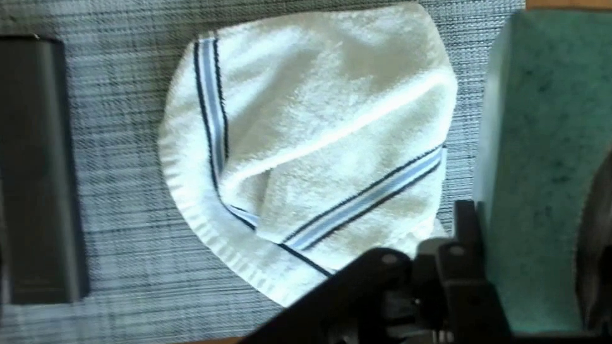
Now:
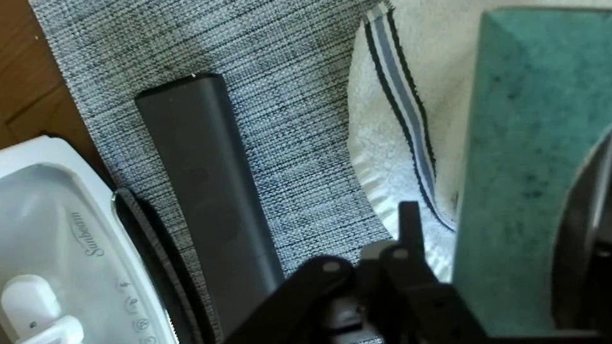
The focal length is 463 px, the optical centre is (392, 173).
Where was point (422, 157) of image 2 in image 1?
[219, 152]
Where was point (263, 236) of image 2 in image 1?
[69, 181]
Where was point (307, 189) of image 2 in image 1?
[119, 153]
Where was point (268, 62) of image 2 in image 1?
[109, 43]
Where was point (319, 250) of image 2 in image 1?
[117, 204]
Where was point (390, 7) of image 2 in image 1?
[216, 37]
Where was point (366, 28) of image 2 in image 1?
[195, 45]
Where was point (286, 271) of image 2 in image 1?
[85, 216]
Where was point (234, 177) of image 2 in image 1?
[53, 129]
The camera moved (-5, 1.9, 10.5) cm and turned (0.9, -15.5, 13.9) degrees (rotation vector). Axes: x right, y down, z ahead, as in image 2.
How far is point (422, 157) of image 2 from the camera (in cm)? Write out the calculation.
Match in image 1: (219, 152)
Lens distortion: small
With the camera's turn undone = (219, 152) rotated by (-0.9, 15.5, -13.9) degrees = (351, 185)
Disparity in x = 351 − 422 = -71 px
Pixels from centre = 351 − 392 = -41 px
Depth = (focal length × move right − pixels from centre × move ahead) ÷ disparity = (463 × (-5) − (-41) × 10.5) ÷ (-71) = (-2315 − (-430.5)) ÷ (-71) = -1884.5 ÷ (-71) = 26.5 cm
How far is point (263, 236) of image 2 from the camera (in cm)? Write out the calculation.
Match in image 1: (69, 181)
Lens distortion: small
With the camera's turn undone = (69, 181) rotated by (-0.9, 15.5, -13.9) degrees = (238, 240)
Disparity in x = 238 − 263 = -25 px
Pixels from centre = 238 − 392 = -154 px
Depth = (focal length × move right − pixels from centre × move ahead) ÷ disparity = (463 × (-5) − (-154) × 10.5) ÷ (-25) = (-2315 − (-1617)) ÷ (-25) = -698 ÷ (-25) = 27.9 cm
